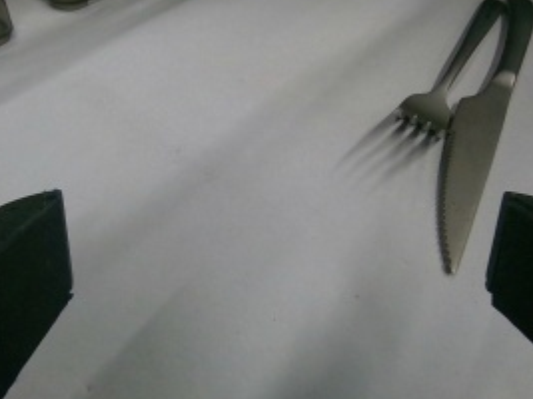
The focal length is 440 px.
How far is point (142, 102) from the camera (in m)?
0.179
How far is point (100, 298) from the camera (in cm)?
12.6
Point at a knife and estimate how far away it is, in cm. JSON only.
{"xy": [474, 136], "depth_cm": 18.8}
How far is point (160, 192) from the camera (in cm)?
15.2
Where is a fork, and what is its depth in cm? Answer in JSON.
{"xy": [424, 110], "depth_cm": 19.4}
